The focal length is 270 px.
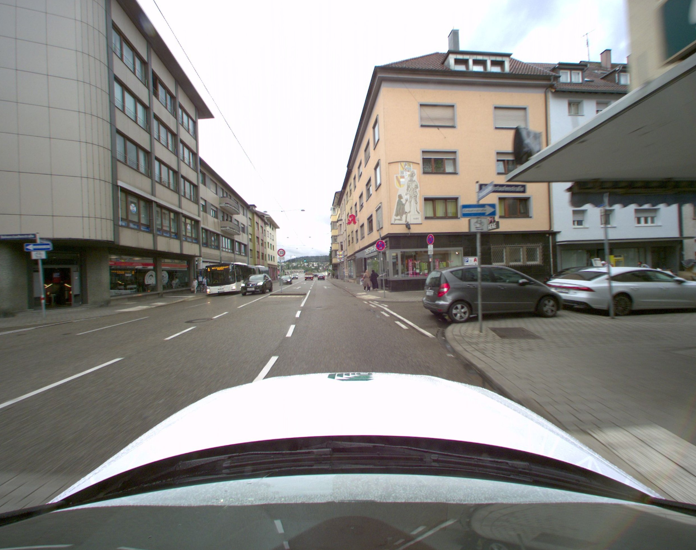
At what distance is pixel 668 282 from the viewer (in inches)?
330

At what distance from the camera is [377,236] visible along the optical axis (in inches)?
847

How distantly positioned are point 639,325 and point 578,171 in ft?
14.9

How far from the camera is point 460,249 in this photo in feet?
62.1

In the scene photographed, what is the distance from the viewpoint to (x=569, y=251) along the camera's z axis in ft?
66.2

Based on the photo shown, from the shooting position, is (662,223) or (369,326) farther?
(662,223)

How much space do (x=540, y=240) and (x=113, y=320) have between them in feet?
80.5

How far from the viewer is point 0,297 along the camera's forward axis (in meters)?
15.1

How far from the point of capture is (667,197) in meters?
5.06

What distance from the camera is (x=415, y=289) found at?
60.1 ft

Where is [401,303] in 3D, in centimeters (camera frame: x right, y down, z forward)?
(233, 124, 1210)

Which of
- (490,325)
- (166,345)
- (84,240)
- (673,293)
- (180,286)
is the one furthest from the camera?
(180,286)

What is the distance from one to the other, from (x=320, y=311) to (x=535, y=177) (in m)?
8.01

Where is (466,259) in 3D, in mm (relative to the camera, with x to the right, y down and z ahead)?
(8115, -1041, 18725)

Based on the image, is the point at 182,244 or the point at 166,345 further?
the point at 182,244

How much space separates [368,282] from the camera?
66.2 feet

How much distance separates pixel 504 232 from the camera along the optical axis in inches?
748

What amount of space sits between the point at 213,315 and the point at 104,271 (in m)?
10.8

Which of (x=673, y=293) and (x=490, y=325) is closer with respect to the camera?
(x=490, y=325)

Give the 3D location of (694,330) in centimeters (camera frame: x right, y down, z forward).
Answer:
(696, 109, 556)

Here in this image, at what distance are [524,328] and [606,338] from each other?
1443 mm

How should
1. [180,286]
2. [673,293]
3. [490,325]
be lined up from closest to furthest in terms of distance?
[490,325] → [673,293] → [180,286]

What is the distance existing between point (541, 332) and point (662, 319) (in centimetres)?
389
